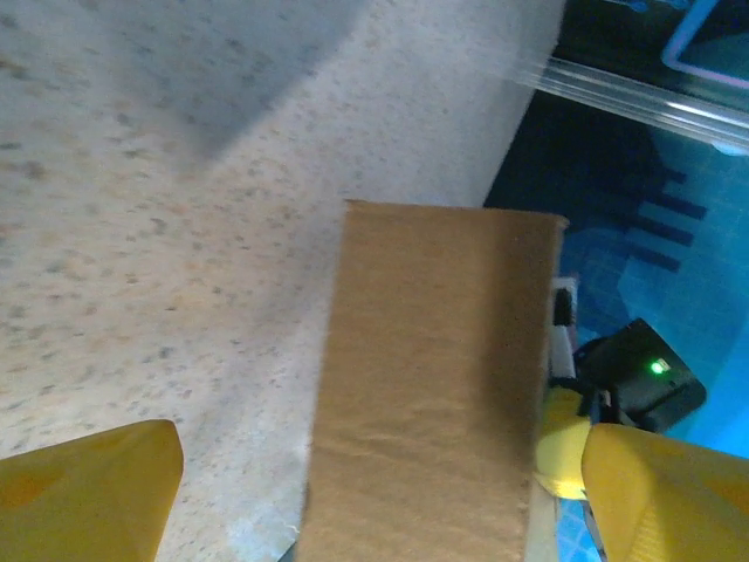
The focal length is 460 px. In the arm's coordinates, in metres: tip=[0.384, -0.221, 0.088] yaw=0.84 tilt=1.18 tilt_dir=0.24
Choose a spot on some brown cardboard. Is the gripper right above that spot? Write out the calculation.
Brown cardboard: pixel (435, 365)
Spot straight below the gripper: (104, 297)
Error right in the picture ≈ 0.014 m
Error up in the picture ≈ 0.017 m (as if seen from straight overhead; perspective puts the point's pixel below the landing spot)
Picture right, in the arm's axes = (cos(yaw), sin(yaw)) = (cos(0.84), sin(0.84)) = (0.667, 0.745)
Picture up, in the arm's axes = (-sin(yaw), cos(yaw)) = (-0.745, 0.667)
Move = error right * picture right + error up * picture up = 0.014 * (0.667, 0.745) + 0.017 * (-0.745, 0.667) = (-0.003, 0.022) m
Goal = tip + move = (0.384, -0.221) + (-0.003, 0.022) = (0.381, -0.199) m
Length of the move = sqrt((-0.003)^2 + 0.022^2) = 0.022 m
Lined up (within 0.02 m)? 0.022 >= 0.02, so no
